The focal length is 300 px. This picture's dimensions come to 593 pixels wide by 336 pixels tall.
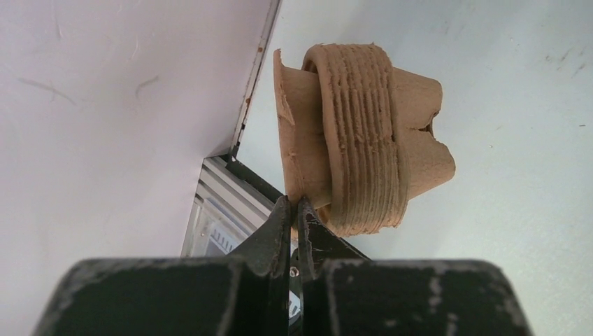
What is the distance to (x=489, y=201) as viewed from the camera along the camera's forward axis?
275 millimetres

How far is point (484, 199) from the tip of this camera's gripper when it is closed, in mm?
216

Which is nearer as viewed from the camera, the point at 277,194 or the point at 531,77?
the point at 531,77

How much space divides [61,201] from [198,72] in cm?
22.5

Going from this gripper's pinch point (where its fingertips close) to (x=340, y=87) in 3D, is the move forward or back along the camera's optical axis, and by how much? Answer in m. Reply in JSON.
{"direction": "back", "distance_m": 0.019}

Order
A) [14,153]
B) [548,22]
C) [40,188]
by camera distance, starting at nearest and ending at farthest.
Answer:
1. [548,22]
2. [14,153]
3. [40,188]

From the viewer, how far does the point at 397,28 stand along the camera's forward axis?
0.294 m

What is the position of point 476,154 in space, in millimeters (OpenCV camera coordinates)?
(164, -14, 275)

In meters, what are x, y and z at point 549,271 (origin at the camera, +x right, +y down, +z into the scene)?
(0.218, 0.089, 0.259)

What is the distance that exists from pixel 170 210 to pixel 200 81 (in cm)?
22.5

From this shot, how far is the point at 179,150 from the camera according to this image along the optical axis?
0.446m

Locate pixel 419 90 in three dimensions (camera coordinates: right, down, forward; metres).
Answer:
(0.058, -0.038, 0.144)

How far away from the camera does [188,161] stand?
473 mm

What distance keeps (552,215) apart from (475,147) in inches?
3.22

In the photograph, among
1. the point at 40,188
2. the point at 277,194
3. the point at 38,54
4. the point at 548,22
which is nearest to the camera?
the point at 548,22

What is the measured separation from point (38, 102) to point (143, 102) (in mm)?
101

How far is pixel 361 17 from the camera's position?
1.024ft

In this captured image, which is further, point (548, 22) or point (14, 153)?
point (14, 153)

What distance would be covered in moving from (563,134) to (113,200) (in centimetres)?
49.5

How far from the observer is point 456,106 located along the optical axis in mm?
276

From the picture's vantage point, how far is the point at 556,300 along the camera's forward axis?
0.259 m

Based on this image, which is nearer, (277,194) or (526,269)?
(526,269)

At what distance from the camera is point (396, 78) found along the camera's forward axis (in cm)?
13.8

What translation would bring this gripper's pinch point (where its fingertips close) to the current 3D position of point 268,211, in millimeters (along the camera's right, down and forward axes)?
(-41, 43, 286)

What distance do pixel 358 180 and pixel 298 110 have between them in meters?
0.041

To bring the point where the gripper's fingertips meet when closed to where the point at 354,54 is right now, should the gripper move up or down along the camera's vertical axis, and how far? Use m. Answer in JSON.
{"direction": "up", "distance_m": 0.069}

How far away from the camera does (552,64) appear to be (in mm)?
234
